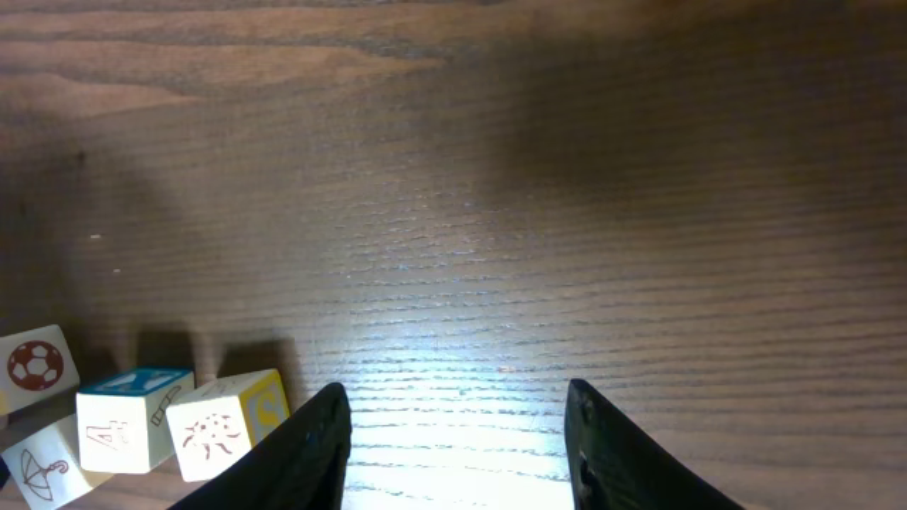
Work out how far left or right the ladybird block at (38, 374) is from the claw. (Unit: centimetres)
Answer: Should be 17.3 cm to the left.
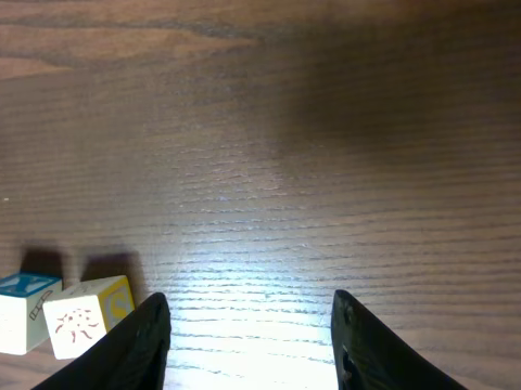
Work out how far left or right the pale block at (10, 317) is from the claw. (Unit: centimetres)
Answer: Should be 11.8 cm to the left.
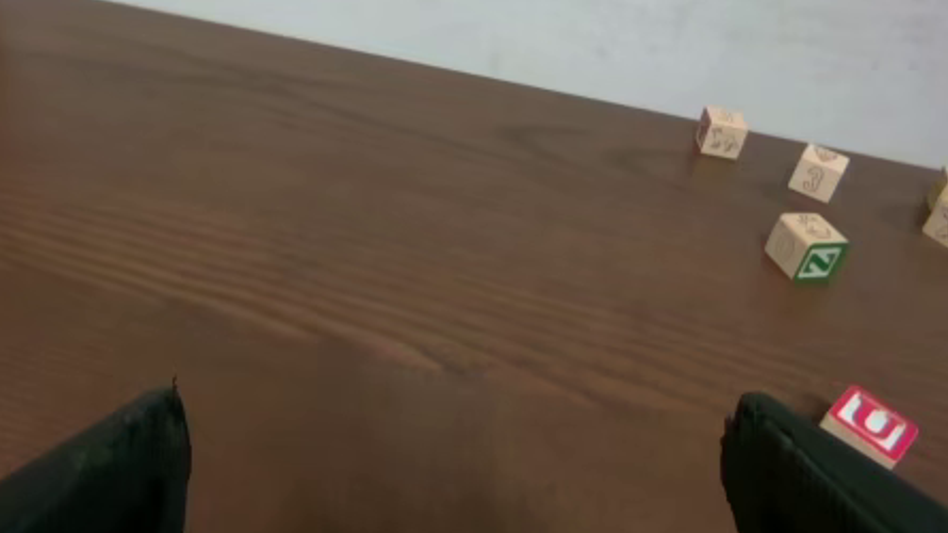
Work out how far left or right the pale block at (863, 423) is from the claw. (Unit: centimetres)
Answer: Should be 17.2 cm to the right.
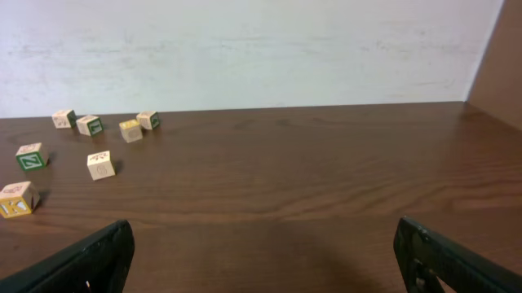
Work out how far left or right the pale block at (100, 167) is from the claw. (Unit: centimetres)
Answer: Should be 23.1 cm to the left.
